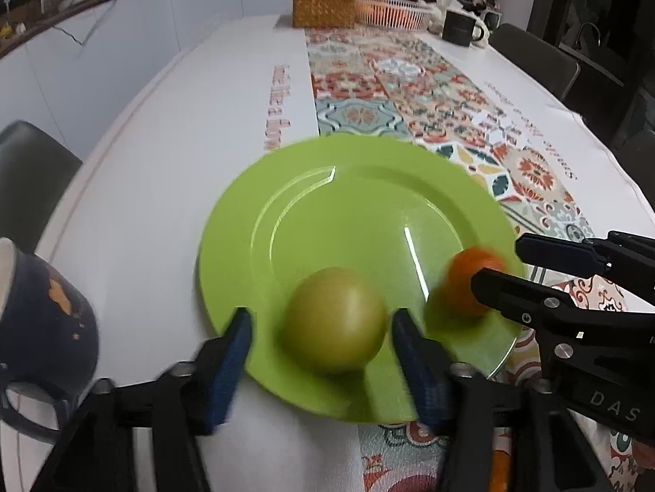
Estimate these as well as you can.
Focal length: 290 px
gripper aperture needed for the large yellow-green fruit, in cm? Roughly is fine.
5 cm
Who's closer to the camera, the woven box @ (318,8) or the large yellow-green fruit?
the large yellow-green fruit
